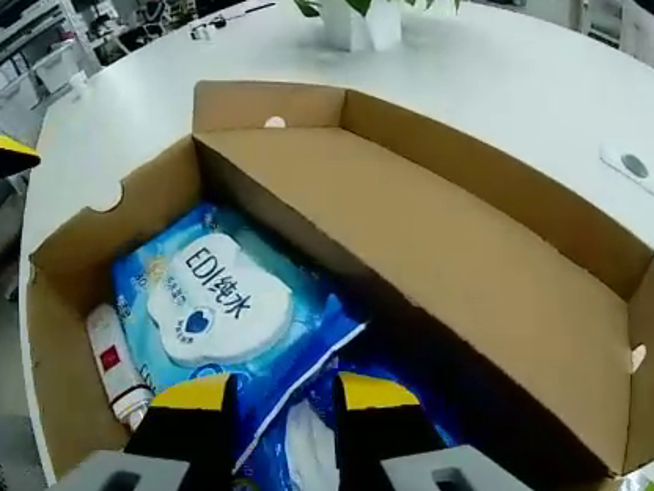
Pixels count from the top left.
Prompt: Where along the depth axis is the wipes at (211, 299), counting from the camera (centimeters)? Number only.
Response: 17.2

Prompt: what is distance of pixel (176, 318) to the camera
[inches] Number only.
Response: 6.6

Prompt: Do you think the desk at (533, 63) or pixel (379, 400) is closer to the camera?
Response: pixel (379, 400)

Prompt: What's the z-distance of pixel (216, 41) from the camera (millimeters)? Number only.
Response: 749

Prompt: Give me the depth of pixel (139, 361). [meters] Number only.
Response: 0.165

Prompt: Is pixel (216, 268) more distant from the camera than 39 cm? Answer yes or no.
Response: no

